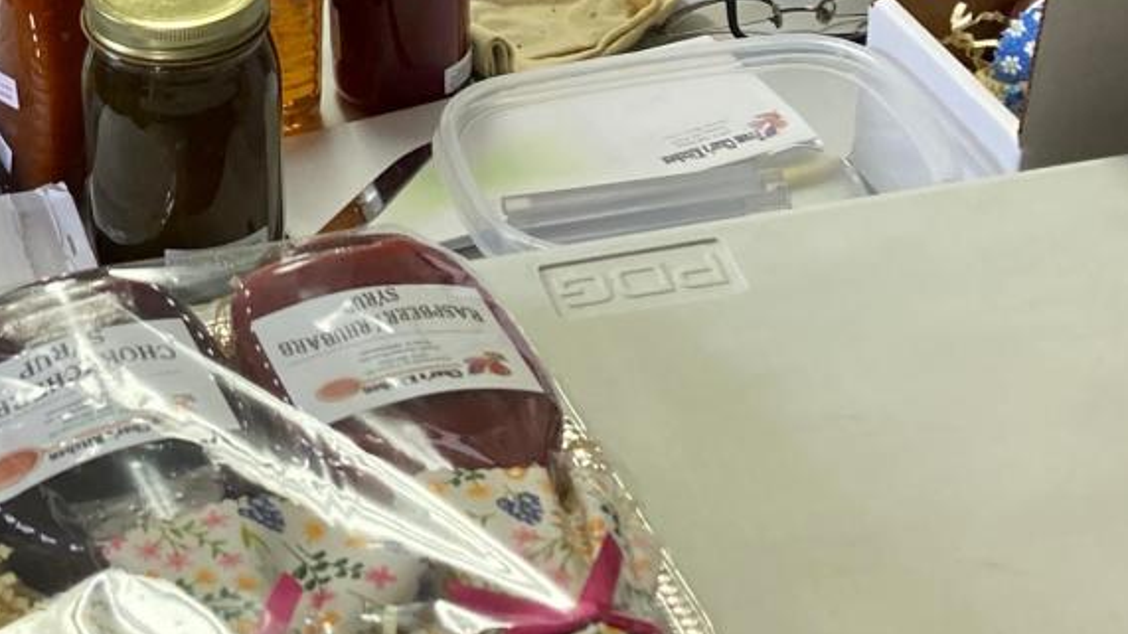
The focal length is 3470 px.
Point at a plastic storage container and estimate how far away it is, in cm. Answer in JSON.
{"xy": [692, 143], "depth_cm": 139.1}
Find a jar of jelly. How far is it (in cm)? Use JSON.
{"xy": [180, 113], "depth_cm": 126.6}
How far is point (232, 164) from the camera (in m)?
1.290
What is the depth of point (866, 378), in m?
1.178
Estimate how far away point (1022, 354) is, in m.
1.179
